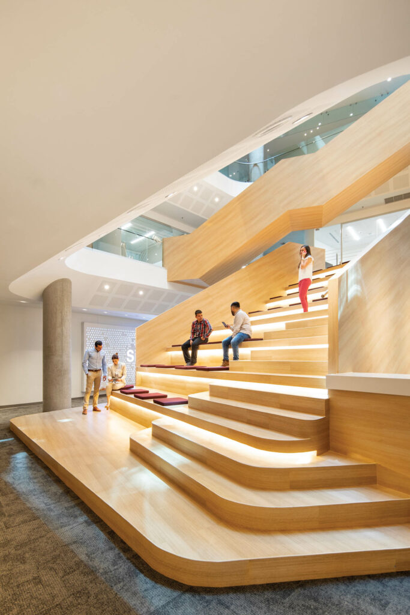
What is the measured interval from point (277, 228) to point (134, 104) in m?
7.27

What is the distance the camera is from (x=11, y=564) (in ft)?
7.87

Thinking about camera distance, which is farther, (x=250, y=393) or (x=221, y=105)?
(x=250, y=393)

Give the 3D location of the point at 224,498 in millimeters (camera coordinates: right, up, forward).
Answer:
(144, -1436, 2518)

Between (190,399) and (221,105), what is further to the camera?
(190,399)

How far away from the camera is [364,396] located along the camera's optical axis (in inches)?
111

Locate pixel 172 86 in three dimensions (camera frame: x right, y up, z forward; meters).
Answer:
(-0.20, 1.35, 2.04)

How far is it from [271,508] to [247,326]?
12.5 ft

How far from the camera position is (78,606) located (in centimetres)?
195

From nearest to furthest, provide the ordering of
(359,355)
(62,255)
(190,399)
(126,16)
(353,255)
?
(126,16) < (359,355) < (190,399) < (62,255) < (353,255)

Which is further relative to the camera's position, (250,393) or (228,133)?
(250,393)

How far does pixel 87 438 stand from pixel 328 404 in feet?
12.8

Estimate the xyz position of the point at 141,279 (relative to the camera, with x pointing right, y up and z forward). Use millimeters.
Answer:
(-1887, 836, 10031)

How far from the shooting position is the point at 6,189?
323 cm

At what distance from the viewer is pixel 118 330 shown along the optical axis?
13.0 metres

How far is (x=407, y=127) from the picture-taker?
720 cm

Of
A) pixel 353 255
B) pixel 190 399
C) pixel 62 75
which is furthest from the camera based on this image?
pixel 353 255

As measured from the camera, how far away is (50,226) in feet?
13.6

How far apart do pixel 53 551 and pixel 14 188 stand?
3.13m

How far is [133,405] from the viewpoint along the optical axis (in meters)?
6.38

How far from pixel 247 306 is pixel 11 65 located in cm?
766

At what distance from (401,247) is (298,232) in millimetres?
9049

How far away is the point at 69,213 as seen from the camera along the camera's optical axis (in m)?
3.80
